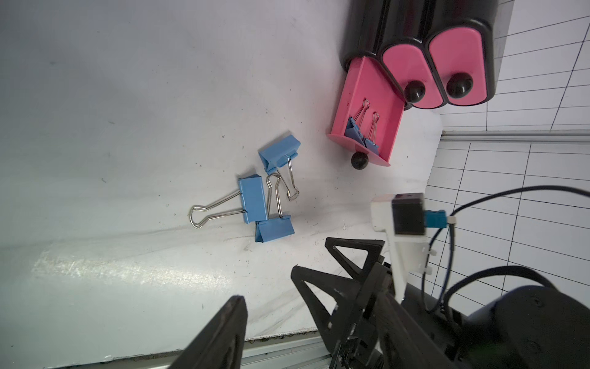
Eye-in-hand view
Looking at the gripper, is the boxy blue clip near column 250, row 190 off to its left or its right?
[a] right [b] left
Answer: [b]
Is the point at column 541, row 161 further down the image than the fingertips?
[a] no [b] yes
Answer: [a]
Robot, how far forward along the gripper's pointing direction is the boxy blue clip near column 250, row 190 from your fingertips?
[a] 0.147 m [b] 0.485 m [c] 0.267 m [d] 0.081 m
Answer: [a]
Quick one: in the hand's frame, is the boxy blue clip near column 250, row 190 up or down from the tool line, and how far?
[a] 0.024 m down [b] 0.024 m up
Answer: [a]
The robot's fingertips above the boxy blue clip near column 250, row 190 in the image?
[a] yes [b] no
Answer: [b]
